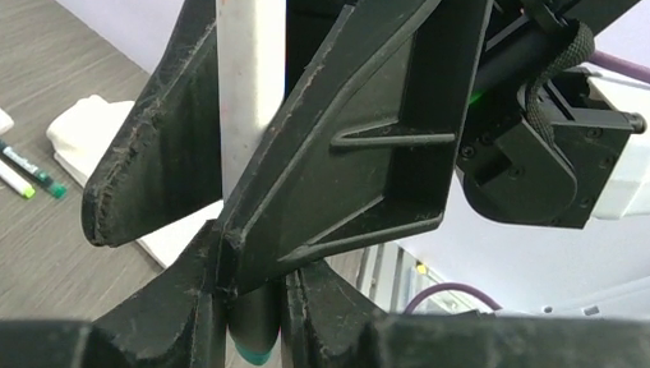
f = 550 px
[request] the depth at pixel x=342, y=225? Don't use digits.
[reply] one hundred thirty-one millimetres
[request] Depth estimate for pixel x=327, y=316, please. Don't use digits.
[reply] eighty-four millimetres
[request] Depth to pixel x=219, y=306, please. Don't use digits.
[reply] one hundred three millimetres
[request] From the camera, how far is pixel x=464, y=176? Don't use digits.
[reply] two hundred forty-nine millimetres
[request] camera to pixel x=600, y=5 longer than camera to pixel x=254, y=96? True or false?
[reply] true
[request] Pixel x=353, y=164 is how far from the camera? Don't use digits.
[reply] one hundred twenty-six millimetres
